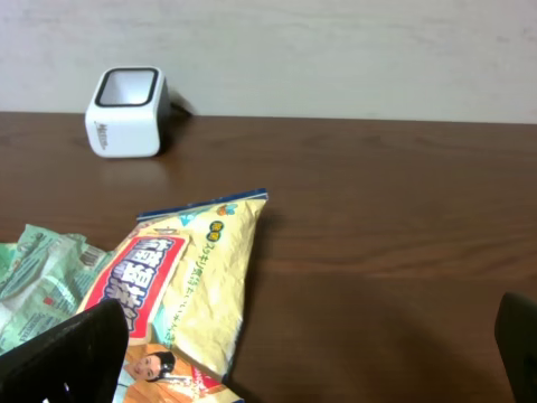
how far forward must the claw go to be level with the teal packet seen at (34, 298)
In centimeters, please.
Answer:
Ignoring sideways offset, the teal packet seen at (34, 298) is ahead of the fingertips along the gripper's pointing direction by 11.7 centimeters.
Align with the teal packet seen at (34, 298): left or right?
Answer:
In this image, the teal packet seen at (34, 298) sits on the gripper's left.
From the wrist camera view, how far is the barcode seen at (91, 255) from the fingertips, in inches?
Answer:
The barcode seen at (91, 255) lies roughly 10.4 inches from the fingertips.
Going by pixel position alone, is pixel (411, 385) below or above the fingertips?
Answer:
Pixel (411, 385) appears below the fingertips in the picture.
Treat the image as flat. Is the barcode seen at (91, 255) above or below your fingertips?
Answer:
The barcode seen at (91, 255) appears above the fingertips in the image.
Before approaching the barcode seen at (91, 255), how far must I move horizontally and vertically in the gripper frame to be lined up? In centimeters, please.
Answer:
To line the gripper up with the barcode seen at (91, 255) in its own frame, it should move 17.6 centimeters left and 9.2 centimeters down.
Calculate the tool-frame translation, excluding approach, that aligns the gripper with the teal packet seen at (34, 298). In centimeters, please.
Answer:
To line the gripper up with the teal packet seen at (34, 298) in its own frame, it should move 18.1 centimeters left and 8.7 centimeters down.
